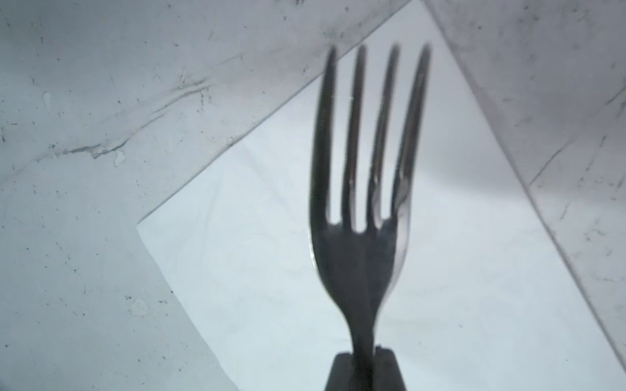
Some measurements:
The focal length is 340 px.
**Question:** How far back from the lens is the spot at [540, 368]?
[A] 14.4 centimetres
[B] 8.9 centimetres
**Answer:** A

**Question:** How far back from the lens is the spot at [408, 294]?
[A] 15.9 centimetres
[B] 11.2 centimetres
**Answer:** A

**Question:** How far back from the lens is the spot at [278, 215]?
[A] 17.7 centimetres
[B] 8.8 centimetres
[C] 4.4 centimetres
**Answer:** A

**Question:** How far back from the lens is the spot at [16, 74]?
[A] 46.5 centimetres
[B] 66.9 centimetres
[C] 22.4 centimetres
[D] 32.3 centimetres
**Answer:** C

**Question:** How far back from the lens is the spot at [236, 237]?
[A] 19.2 centimetres
[B] 29.5 centimetres
[C] 70.1 centimetres
[D] 45.5 centimetres
**Answer:** A

**Question:** How far back from the lens is the spot at [235, 121]?
[A] 71.8 centimetres
[B] 35.1 centimetres
[C] 17.2 centimetres
**Answer:** C

**Question:** please estimate depth for the spot at [162, 330]
[A] 40.9 centimetres
[B] 24.0 centimetres
**Answer:** B

